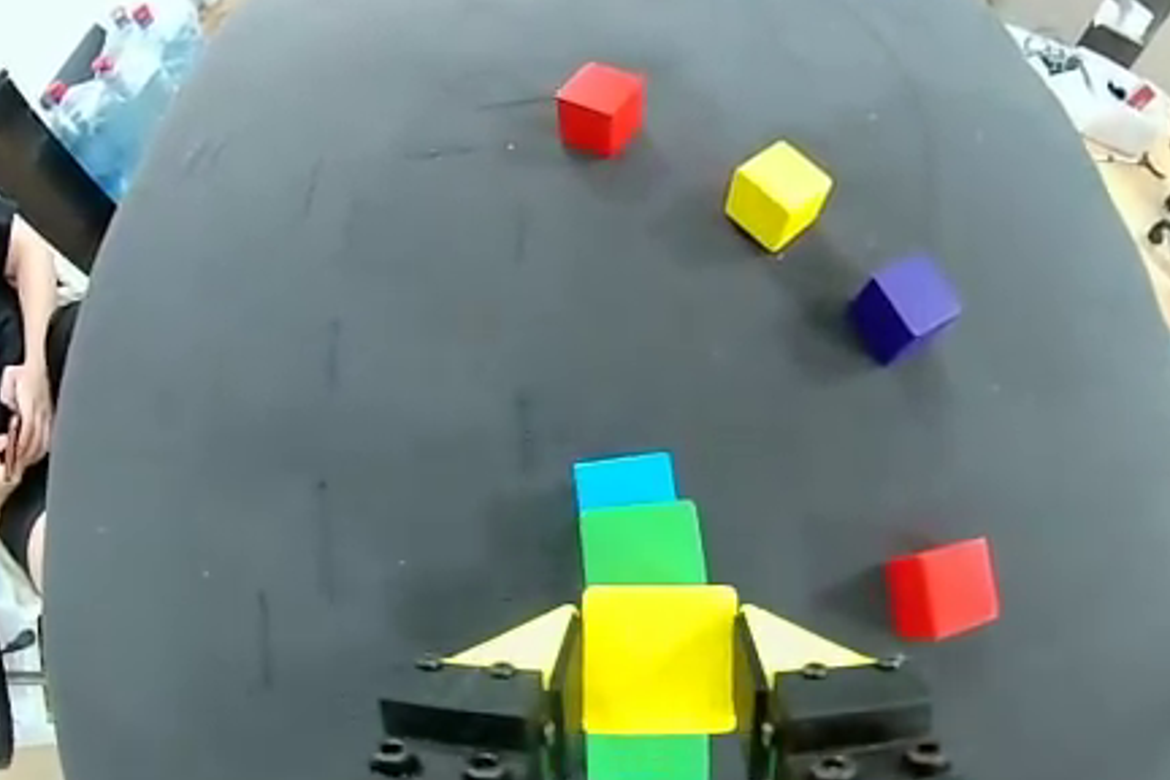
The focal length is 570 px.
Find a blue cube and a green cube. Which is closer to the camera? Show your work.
Blue cube: pixel (626, 480), depth ≈ 17.7 cm
Green cube: pixel (635, 543), depth ≈ 14.2 cm
Comparison: 14.2 < 17.7
Closer: green cube
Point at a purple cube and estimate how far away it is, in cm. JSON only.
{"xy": [905, 304], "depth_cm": 20.5}
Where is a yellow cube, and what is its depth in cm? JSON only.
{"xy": [778, 190], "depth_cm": 21.8}
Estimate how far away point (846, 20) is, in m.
0.320
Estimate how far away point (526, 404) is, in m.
0.215
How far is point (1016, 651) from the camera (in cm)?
19.0
